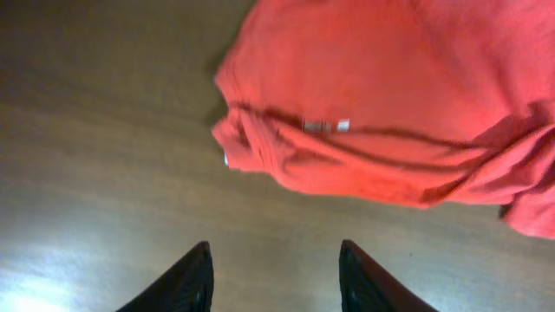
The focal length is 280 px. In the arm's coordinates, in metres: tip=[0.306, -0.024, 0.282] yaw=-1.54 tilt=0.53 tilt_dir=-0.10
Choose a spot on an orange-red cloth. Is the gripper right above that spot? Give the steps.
Orange-red cloth: at (427, 70)
Where the gripper would land: (260, 195)
Offset right in the image ≈ 0.244 m
Offset up in the image ≈ 0.185 m
Image right, in the arm's axes = (cos(yaw), sin(yaw)) = (cos(-1.54), sin(-1.54)) = (0.031, -1.000)
Image up, in the arm's axes = (-sin(yaw), cos(yaw)) = (1.000, 0.031)
Move = offset right × image right + offset up × image up = 0.244 × (0.031, -1.000) + 0.185 × (1.000, 0.031) = (0.193, -0.238) m
Goal = tip + move = (0.306, -0.024) + (0.193, -0.238) = (0.499, -0.262) m
Length of the move = √(0.193² + (-0.238)²) = 0.306 m
Lined up (within 0.02 m)? 0.306 ≥ 0.02, so no
